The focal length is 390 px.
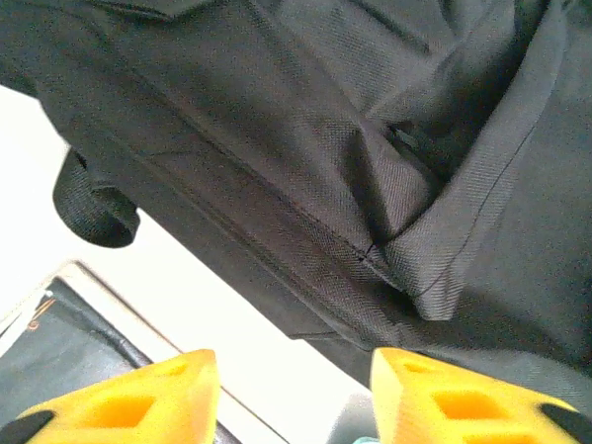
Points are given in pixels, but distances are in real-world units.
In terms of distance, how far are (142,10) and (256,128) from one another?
0.199ft

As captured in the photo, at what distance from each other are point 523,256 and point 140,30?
255 mm

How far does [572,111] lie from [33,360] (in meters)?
0.392

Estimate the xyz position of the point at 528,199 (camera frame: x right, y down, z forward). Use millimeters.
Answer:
(160, -16, 268)

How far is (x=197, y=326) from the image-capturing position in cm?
25.4

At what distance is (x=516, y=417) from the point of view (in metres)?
0.061

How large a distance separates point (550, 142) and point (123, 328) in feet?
1.045

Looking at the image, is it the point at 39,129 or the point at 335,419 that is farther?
the point at 335,419

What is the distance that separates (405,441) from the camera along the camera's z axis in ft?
0.224

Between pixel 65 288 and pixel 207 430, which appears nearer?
pixel 207 430

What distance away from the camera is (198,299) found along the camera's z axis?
0.256 m

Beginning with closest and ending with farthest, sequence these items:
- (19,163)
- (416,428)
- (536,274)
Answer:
1. (416,428)
2. (19,163)
3. (536,274)

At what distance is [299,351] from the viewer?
11.42 inches

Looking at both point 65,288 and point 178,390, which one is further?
point 65,288

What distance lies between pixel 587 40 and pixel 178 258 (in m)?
0.327

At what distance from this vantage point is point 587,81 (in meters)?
0.286

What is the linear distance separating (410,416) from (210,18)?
15.6 cm

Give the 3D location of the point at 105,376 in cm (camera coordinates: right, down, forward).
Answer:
(-11.2, 9.1, 22.5)

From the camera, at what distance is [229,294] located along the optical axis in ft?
0.872

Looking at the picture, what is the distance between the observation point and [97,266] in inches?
9.02

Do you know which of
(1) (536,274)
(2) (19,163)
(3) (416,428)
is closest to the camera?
(3) (416,428)

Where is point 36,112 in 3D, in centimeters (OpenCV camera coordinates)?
(-14.9, -6.3, 21.8)

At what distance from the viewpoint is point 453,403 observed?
0.072 metres
